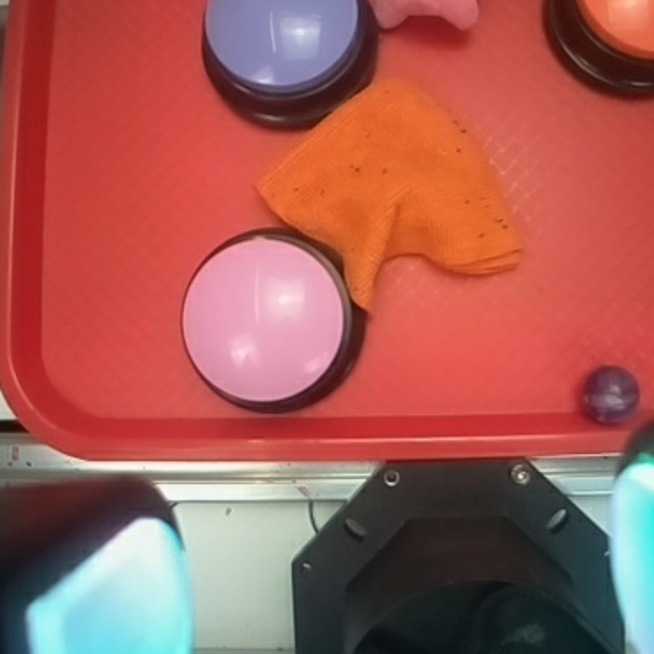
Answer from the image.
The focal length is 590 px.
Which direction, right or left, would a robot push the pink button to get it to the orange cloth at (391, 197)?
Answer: right
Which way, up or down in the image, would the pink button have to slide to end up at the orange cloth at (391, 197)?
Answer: up
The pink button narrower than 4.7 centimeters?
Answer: nope
